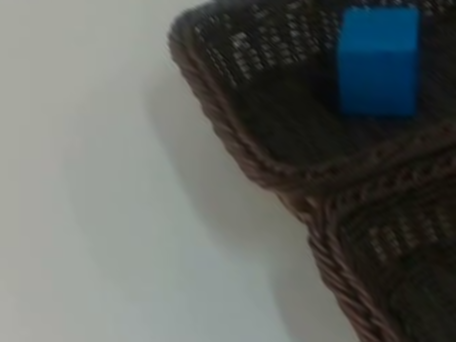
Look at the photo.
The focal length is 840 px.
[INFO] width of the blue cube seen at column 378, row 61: 5.2 centimetres.
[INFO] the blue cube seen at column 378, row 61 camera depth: 53.2 centimetres.
